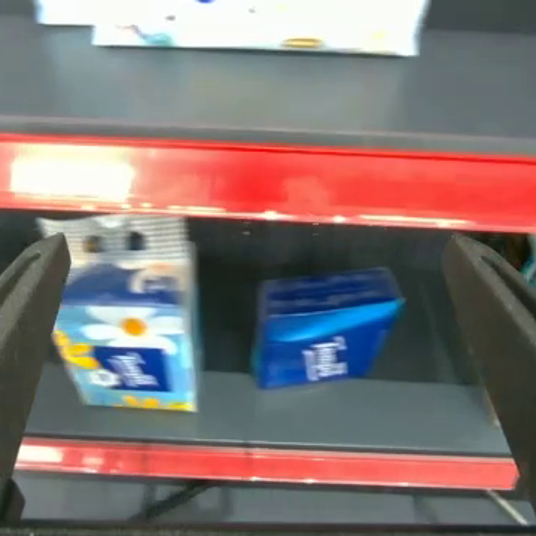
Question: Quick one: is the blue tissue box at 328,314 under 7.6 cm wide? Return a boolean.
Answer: False

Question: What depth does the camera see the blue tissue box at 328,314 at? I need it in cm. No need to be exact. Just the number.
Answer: 47

